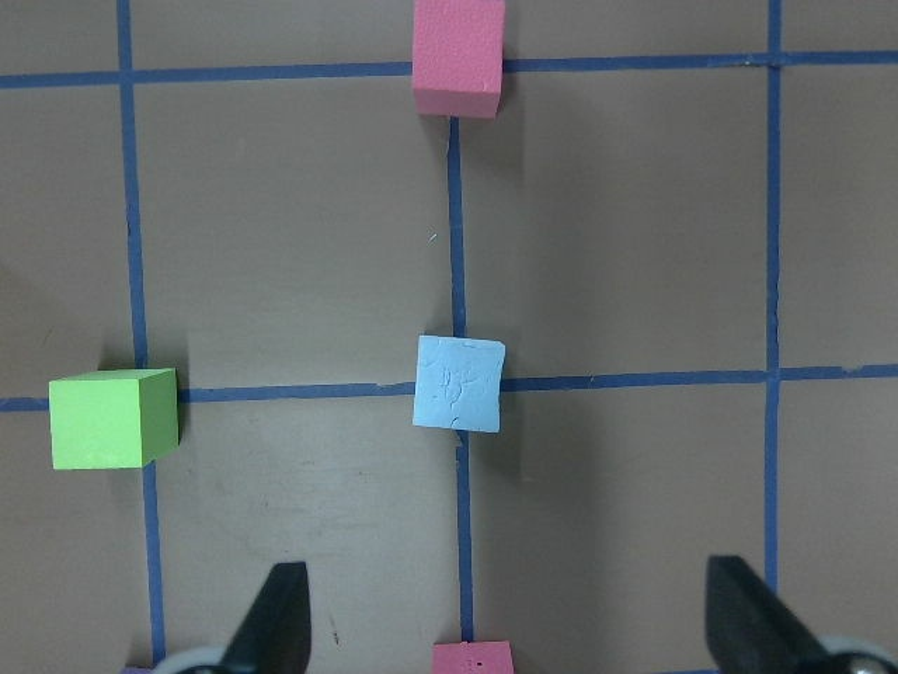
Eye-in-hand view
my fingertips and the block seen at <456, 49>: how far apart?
382 millimeters
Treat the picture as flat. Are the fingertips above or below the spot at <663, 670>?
above
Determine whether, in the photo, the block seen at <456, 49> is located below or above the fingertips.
above
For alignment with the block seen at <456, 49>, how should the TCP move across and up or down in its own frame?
10 millimeters left and 225 millimeters up
